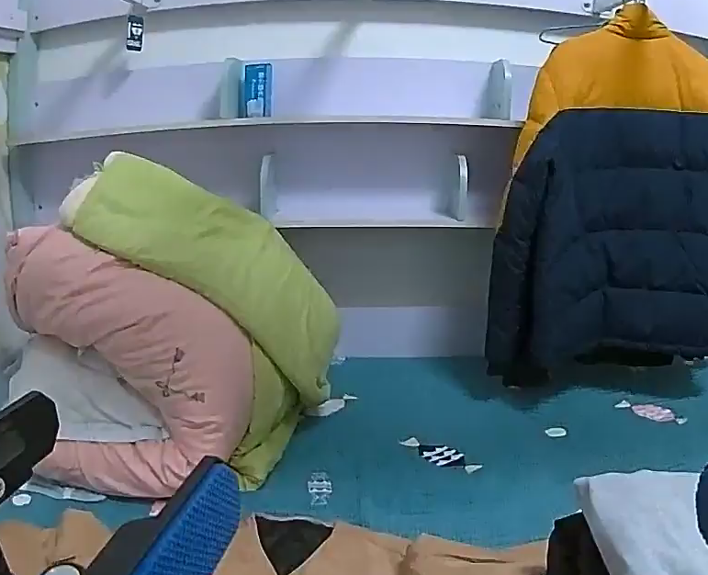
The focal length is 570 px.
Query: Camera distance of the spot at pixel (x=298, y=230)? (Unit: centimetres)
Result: 138.7 cm
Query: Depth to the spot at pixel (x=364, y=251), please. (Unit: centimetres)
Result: 140.2 cm
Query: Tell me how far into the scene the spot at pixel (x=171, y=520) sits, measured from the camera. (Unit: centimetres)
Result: 9.7 cm
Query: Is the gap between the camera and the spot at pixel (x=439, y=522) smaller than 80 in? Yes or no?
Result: yes
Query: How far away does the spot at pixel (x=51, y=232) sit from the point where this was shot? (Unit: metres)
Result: 0.922 m
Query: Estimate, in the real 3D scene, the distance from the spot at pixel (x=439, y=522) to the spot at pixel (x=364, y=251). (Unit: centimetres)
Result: 73.0 cm
